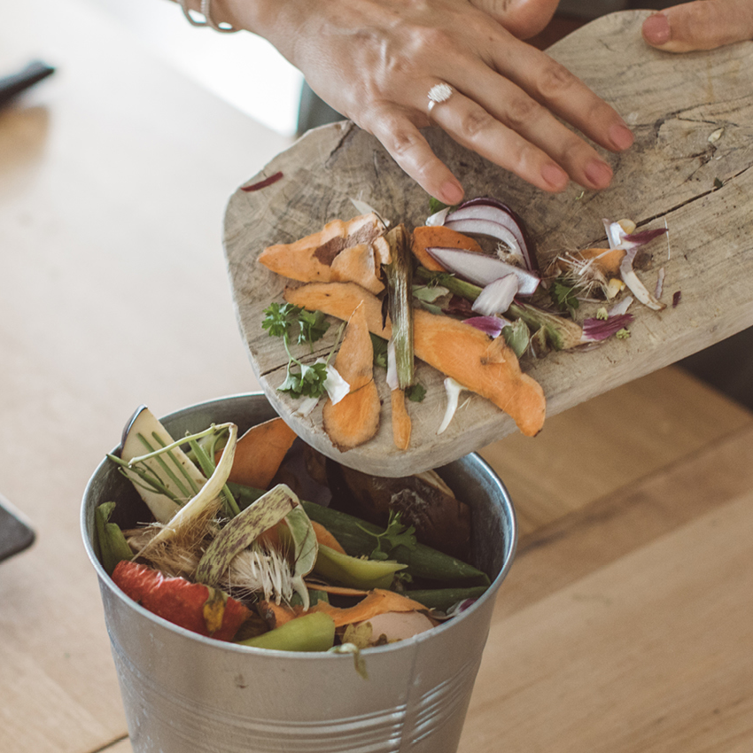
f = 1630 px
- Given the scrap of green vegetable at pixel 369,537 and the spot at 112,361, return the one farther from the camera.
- the spot at 112,361
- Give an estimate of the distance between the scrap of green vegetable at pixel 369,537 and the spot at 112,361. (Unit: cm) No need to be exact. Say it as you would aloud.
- thirty-one centimetres
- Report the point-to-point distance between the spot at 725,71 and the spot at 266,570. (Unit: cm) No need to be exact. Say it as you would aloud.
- thirty centimetres
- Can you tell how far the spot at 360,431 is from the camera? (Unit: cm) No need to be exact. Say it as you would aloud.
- fifty-seven centimetres
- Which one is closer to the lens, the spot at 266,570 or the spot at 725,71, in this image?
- the spot at 266,570
